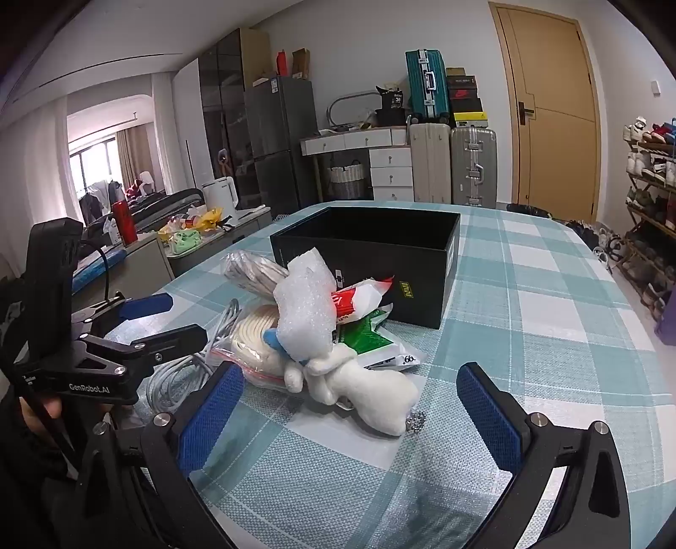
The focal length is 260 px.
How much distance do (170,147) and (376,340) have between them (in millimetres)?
3880

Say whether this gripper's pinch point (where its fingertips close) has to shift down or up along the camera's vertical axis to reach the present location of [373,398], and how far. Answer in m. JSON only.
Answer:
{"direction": "down", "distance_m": 0.023}

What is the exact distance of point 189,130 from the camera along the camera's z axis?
2.343 m

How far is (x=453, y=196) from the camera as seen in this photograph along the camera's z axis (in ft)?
5.778

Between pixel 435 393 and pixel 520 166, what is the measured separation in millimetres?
2435

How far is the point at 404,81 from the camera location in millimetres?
1689

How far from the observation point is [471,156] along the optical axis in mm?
1511

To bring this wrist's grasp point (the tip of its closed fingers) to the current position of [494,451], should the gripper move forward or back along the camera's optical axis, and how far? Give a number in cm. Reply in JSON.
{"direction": "back", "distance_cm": 6.2}

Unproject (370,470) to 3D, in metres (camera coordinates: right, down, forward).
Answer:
(0.011, 0.100, 0.120)

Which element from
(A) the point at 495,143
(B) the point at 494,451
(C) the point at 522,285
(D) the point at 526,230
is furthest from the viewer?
(A) the point at 495,143

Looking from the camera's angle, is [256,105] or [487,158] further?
[256,105]

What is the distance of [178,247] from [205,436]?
0.979 m

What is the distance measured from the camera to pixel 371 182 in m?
2.125

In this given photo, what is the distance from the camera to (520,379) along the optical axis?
0.155 meters

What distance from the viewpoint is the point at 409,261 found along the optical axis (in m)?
0.197

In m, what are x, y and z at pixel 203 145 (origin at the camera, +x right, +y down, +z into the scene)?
(-1.801, -1.799, 2.407)

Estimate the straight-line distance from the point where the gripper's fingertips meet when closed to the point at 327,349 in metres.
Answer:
0.015

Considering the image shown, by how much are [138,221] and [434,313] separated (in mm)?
1943

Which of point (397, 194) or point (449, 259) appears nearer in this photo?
point (449, 259)

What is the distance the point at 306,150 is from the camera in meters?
2.053

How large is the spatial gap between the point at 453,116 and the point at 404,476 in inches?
83.24

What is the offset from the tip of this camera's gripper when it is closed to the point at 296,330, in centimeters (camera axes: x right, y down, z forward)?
(-2.8, -1.8, -0.4)

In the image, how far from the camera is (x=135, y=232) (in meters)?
0.582

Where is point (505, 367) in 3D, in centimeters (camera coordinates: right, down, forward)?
(11.9, 5.8, 16.8)

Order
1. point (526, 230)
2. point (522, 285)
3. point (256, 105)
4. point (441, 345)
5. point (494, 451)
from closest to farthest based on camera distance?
point (494, 451)
point (441, 345)
point (522, 285)
point (526, 230)
point (256, 105)

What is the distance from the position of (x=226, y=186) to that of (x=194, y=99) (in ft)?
8.134

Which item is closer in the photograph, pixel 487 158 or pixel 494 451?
pixel 494 451
